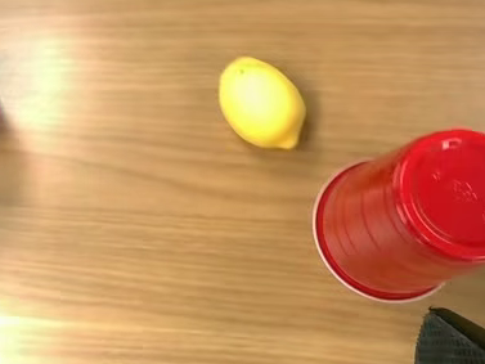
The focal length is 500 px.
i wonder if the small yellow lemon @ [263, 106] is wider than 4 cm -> yep
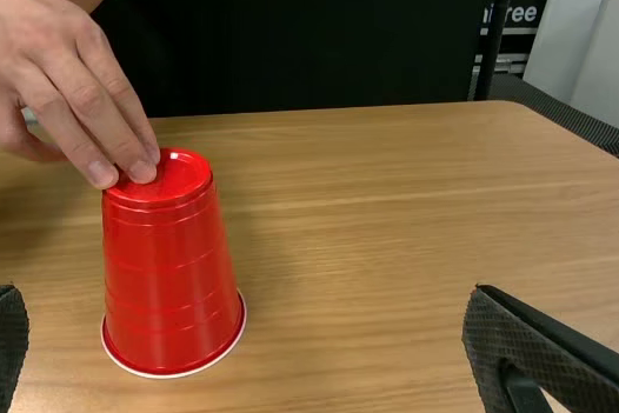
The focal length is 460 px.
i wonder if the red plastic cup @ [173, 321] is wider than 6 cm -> yep
